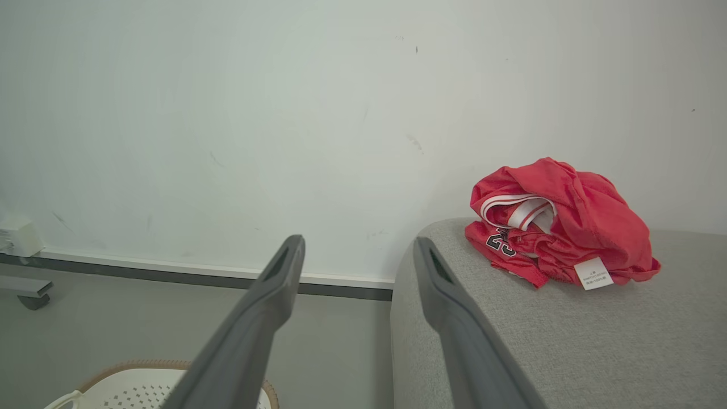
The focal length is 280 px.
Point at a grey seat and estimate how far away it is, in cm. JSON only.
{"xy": [568, 341], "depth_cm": 24.7}
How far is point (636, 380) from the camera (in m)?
0.207
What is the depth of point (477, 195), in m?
0.394
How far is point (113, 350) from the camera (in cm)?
58.1
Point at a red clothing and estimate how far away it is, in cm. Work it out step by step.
Pixel: (559, 224)
Edge pixels: (559, 162), (563, 282)
Apparent span = √((563 − 559)² + (282 − 162)²) = 120 px
Real span ≈ 13.4 cm
Distance from the camera = focal length × real span / apparent span = 280 × 13.4 / 120 = 31.3 cm
